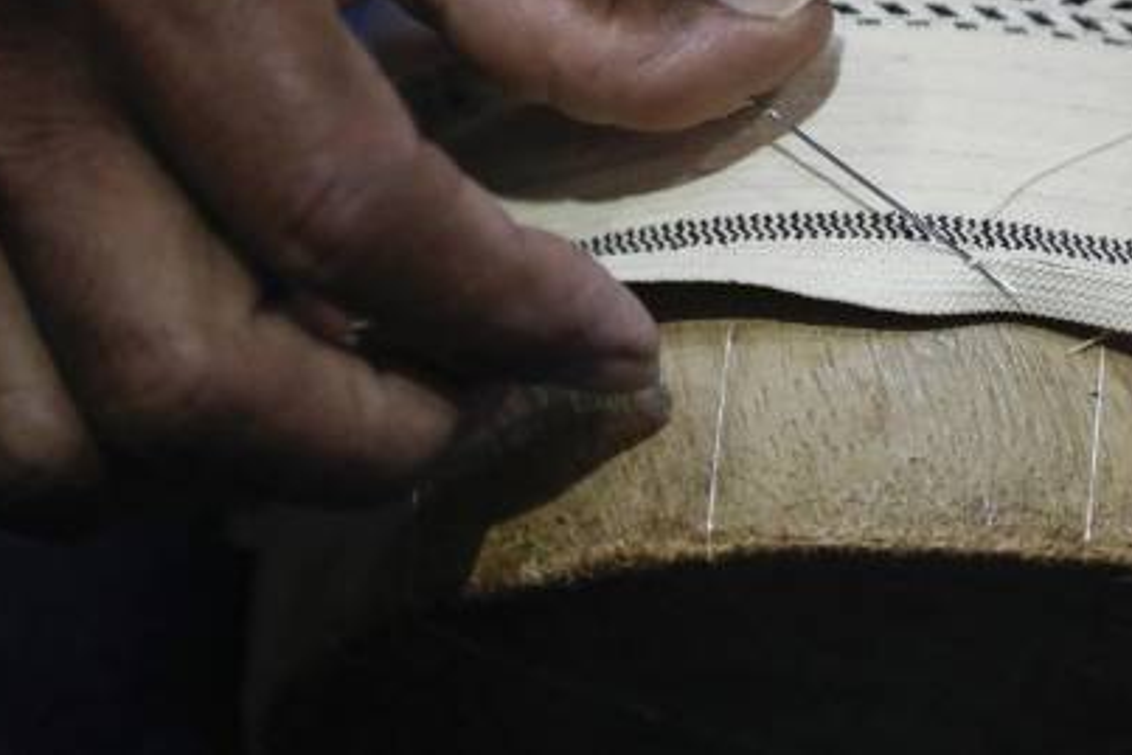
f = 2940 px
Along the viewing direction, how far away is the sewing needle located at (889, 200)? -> Approx. 35.6 cm.
